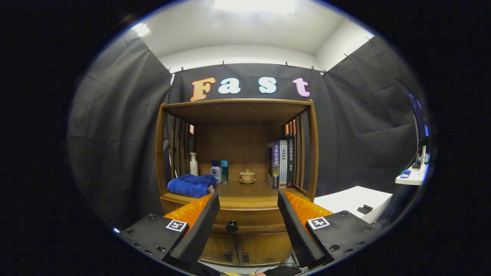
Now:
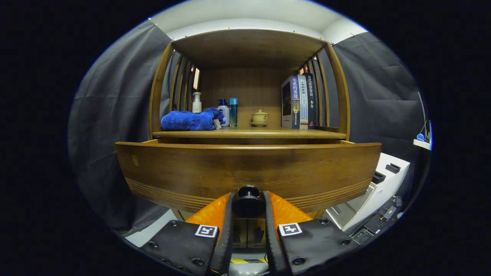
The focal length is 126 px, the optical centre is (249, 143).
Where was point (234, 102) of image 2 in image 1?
[225, 165]
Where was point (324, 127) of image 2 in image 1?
[299, 188]
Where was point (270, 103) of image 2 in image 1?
[257, 160]
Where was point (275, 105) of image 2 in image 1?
[261, 162]
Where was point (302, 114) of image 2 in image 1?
[281, 177]
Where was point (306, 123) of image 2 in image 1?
[284, 184]
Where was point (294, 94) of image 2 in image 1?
[275, 161]
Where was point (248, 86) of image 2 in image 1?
[237, 144]
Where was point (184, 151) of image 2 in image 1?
hidden
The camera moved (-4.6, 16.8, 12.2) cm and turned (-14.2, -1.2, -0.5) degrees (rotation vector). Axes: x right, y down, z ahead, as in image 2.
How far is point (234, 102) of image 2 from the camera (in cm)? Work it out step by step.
Same point in image 1: (225, 165)
Lens distortion: too large to triangulate
Depth by eye ≈ 52.6 cm
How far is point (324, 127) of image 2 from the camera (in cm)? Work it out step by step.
Same point in image 1: (299, 188)
Lens distortion: too large to triangulate
Depth by eye ≈ 38.7 cm
